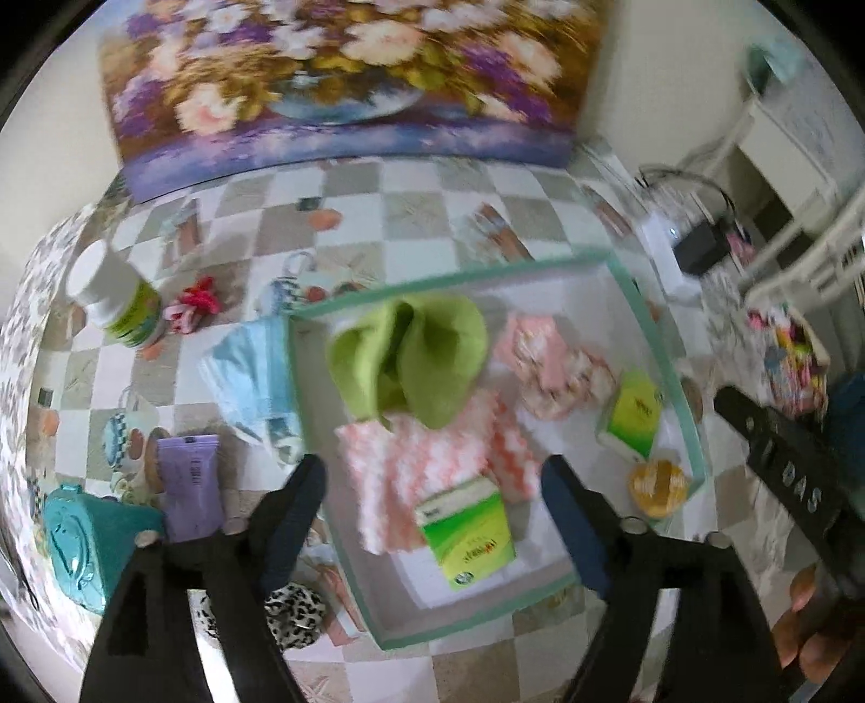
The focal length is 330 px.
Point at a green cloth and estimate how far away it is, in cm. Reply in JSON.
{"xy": [416, 355], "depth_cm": 18.6}
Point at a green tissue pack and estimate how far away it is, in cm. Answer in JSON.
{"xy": [464, 525], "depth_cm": 16.3}
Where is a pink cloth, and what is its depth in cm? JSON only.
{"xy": [400, 467], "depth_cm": 17.9}
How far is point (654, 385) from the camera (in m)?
0.231
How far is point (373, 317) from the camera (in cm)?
20.1
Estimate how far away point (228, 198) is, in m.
0.283
